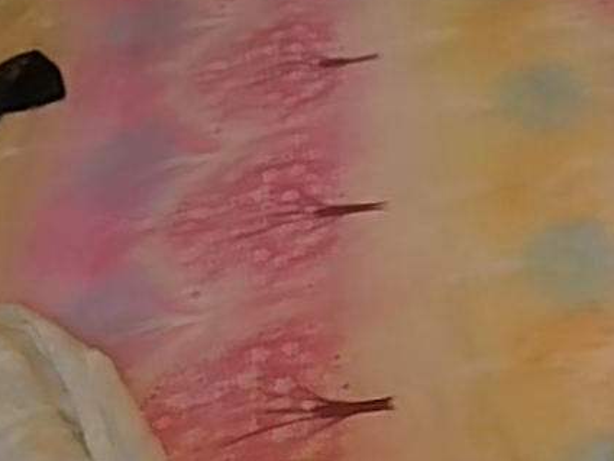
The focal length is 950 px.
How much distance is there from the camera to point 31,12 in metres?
1.70

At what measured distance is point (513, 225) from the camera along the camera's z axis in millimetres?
1150

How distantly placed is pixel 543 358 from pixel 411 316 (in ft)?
0.52

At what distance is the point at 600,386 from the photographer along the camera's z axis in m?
1.01

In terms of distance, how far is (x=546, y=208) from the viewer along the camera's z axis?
1161 mm

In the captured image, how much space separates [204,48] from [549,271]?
725 millimetres

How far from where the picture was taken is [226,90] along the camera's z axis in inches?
58.12

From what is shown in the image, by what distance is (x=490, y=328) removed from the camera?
1.07 metres

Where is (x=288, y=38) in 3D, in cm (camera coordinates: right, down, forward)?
(-2.7, -30.7, 152.9)

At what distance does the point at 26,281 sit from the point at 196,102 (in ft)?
1.30

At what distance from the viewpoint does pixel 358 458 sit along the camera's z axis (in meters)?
1.00

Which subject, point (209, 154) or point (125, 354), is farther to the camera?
point (209, 154)

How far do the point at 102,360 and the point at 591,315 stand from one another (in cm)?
56.6

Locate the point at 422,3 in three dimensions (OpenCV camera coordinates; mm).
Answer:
(183, -357, 1495)

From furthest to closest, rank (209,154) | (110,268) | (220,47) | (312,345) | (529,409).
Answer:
(220,47)
(209,154)
(110,268)
(312,345)
(529,409)

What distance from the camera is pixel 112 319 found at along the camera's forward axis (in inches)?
46.25

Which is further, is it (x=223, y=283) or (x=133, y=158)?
(x=133, y=158)

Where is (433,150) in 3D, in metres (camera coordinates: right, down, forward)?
(0.172, -0.108, 1.273)

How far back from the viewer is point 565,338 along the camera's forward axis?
41.26 inches

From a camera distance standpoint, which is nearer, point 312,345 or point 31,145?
point 312,345

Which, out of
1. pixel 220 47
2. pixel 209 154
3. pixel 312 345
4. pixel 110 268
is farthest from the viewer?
pixel 220 47

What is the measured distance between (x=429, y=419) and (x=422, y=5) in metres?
0.74

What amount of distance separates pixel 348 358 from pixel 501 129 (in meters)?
0.40
